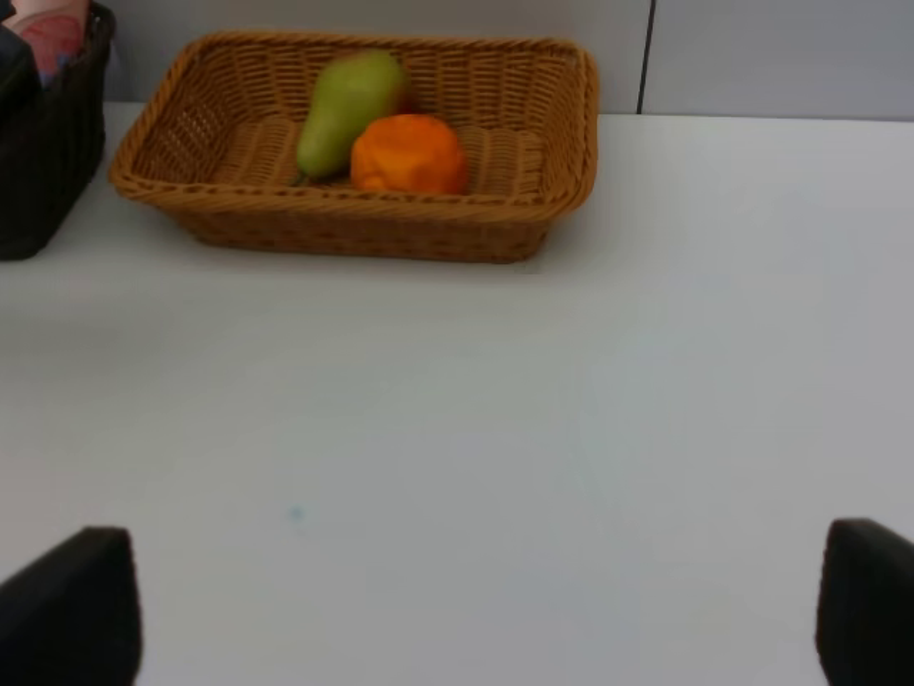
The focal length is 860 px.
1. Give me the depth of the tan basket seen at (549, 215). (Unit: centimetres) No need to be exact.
49 centimetres
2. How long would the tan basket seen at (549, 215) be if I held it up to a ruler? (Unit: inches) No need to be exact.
12 inches
